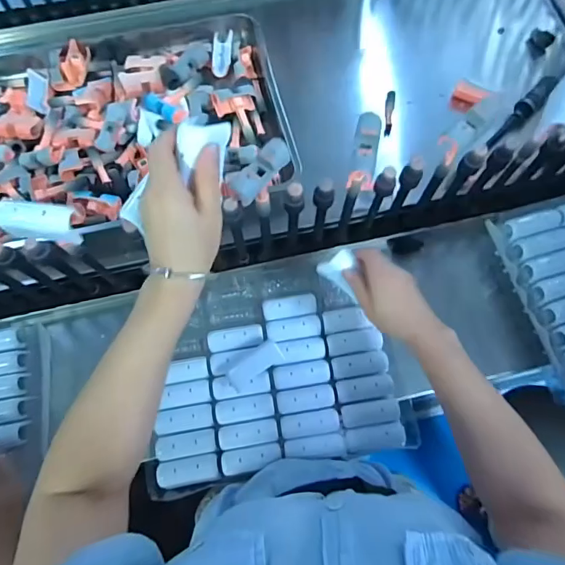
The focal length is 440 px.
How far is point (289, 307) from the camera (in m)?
0.612
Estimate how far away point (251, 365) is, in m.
0.572
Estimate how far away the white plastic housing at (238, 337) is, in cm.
60.7
